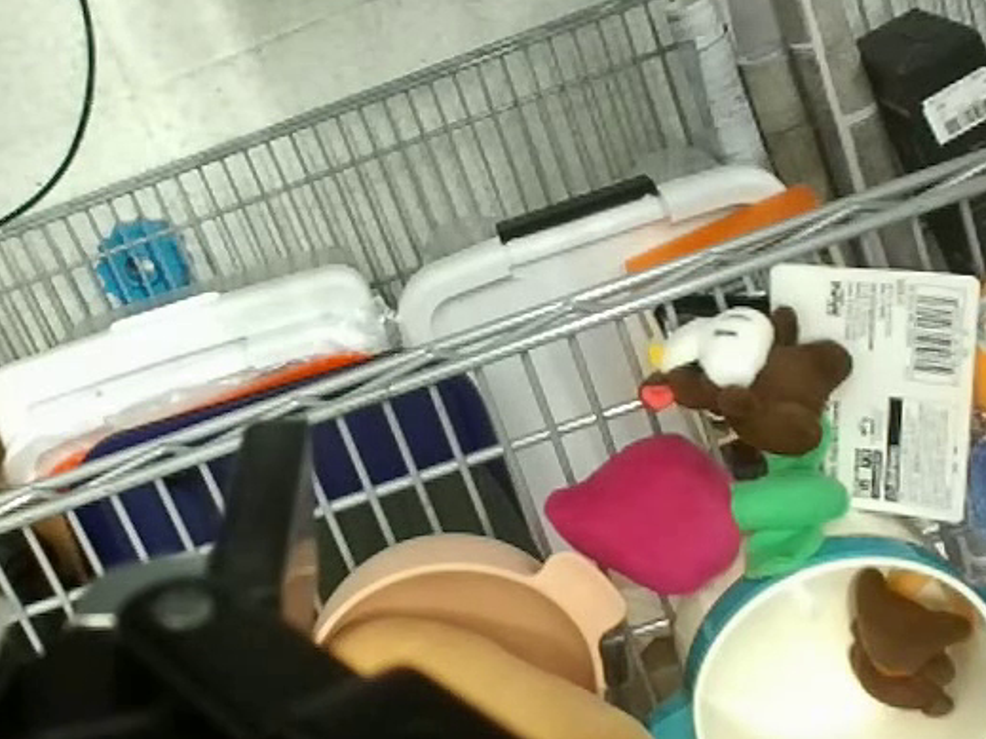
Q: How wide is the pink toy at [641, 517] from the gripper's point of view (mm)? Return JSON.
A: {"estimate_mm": 64}
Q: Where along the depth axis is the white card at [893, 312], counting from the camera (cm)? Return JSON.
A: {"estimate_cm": 52.9}
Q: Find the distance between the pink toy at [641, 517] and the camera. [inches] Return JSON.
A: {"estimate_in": 21.5}
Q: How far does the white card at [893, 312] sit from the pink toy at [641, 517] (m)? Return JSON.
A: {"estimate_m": 0.125}
